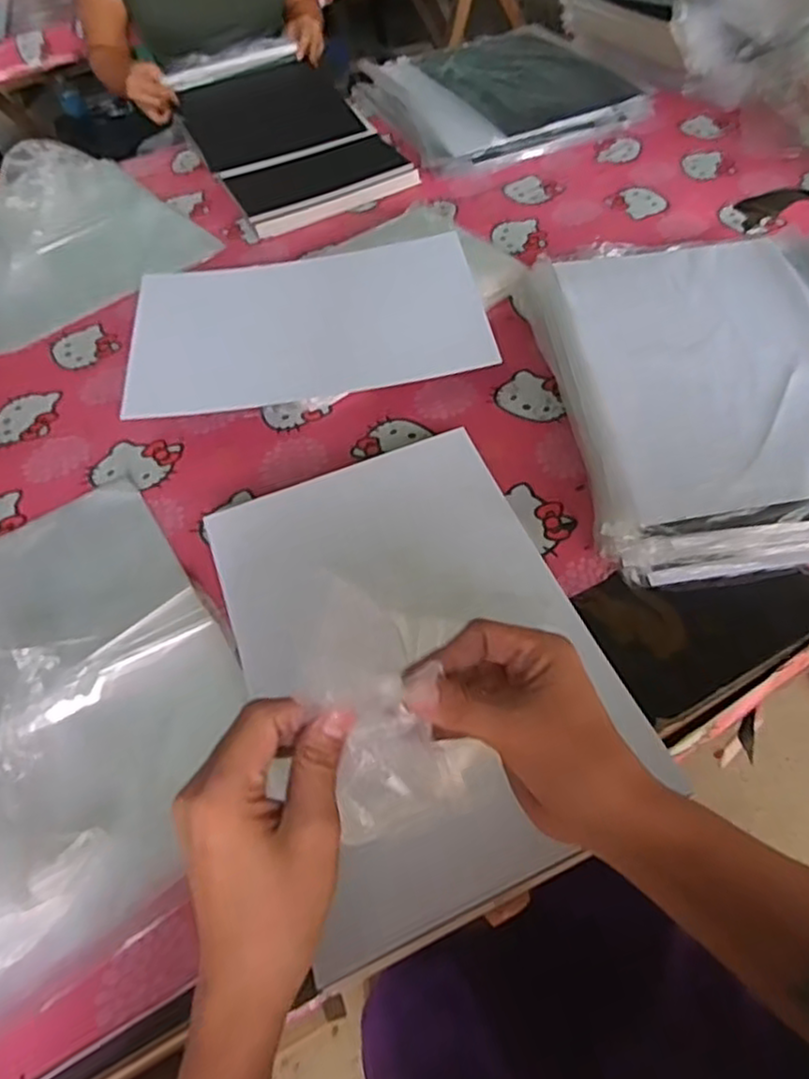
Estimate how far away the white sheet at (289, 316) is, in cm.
80.1
